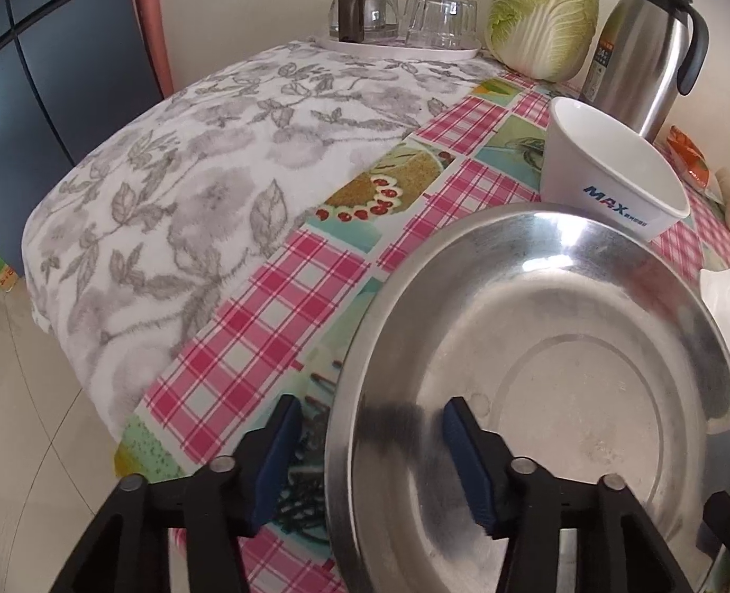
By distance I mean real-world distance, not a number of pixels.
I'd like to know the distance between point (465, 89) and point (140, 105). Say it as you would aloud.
one hundred twenty centimetres

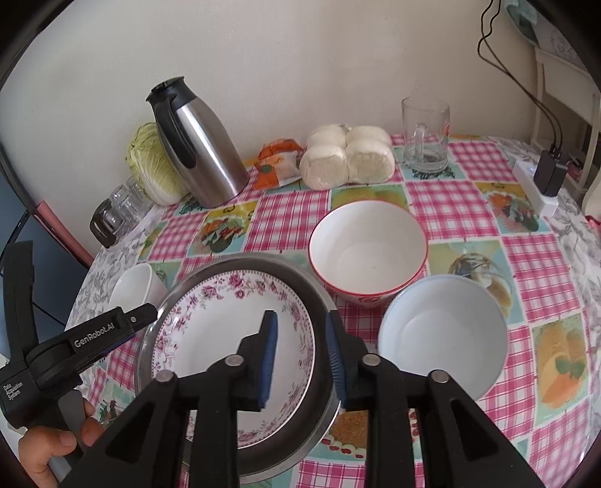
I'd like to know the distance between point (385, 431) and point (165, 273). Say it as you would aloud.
forty-two centimetres

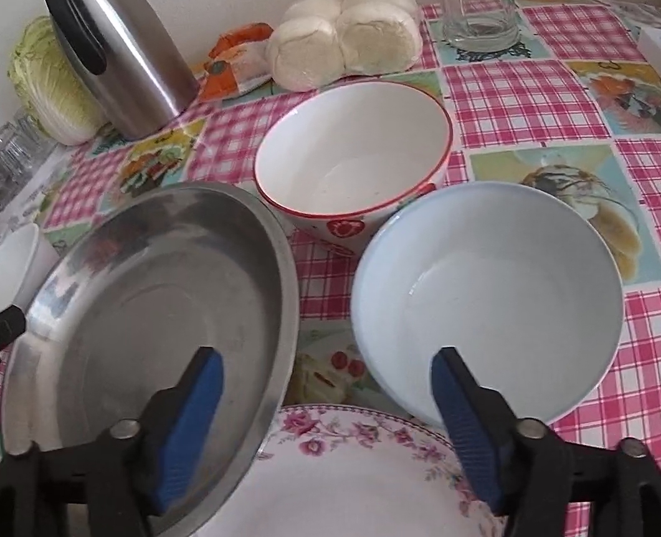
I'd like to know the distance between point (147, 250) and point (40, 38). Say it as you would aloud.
thirty-nine centimetres

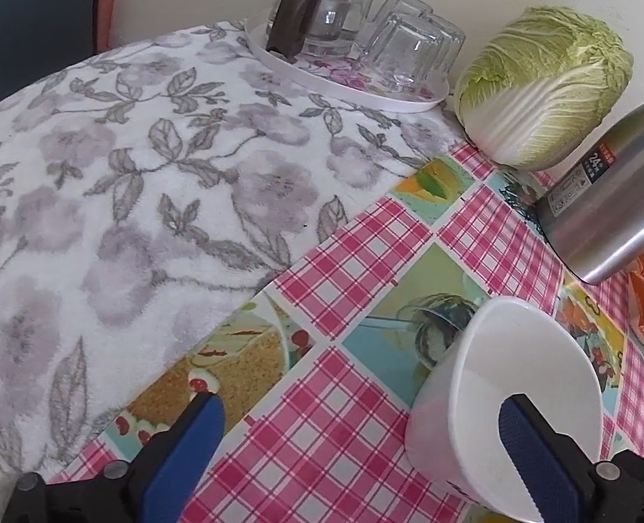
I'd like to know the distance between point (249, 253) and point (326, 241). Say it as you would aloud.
five centimetres

